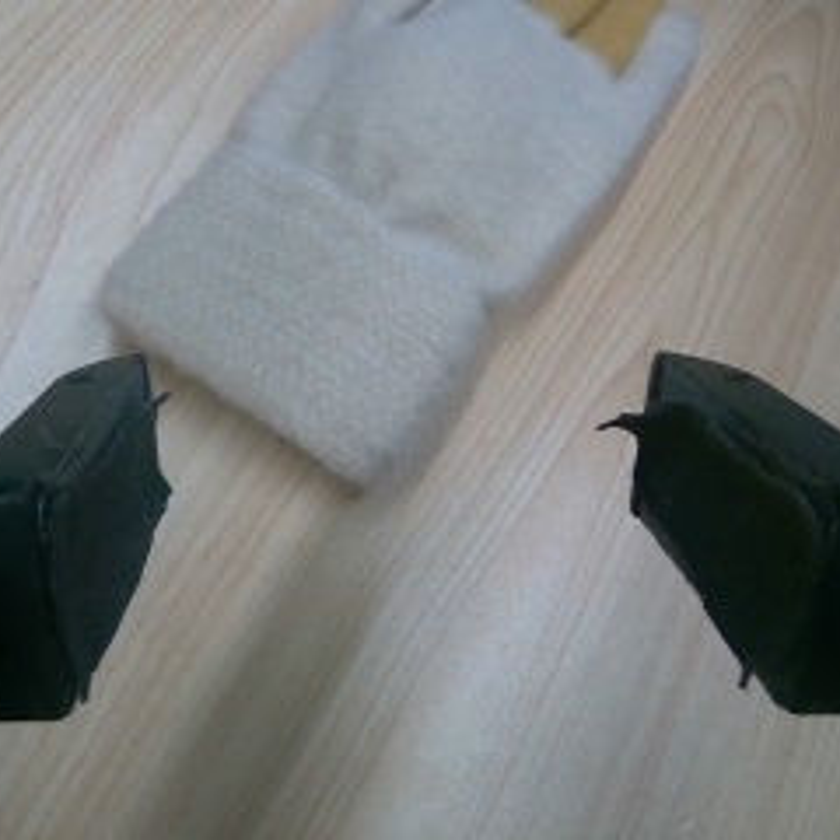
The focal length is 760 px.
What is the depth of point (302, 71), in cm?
18.9
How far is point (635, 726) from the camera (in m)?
0.158
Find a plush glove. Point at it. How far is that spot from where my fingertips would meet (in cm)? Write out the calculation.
Where the fingertips would meet: at (383, 387), depth ≈ 10.8 cm
Plush glove: at (393, 197), depth ≈ 16.8 cm
Forward = object depth − fingertip depth = 16.8 − 10.8 = 6.0 cm
Right of the fingertips ≈ 0.5 cm
Down from the fingertips ≈ -4.5 cm
Total distance = √(forward² + right² + down²) = √(6.0² + 0.5² + (-4.5)²) = 7.5 cm
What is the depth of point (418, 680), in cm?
15.3
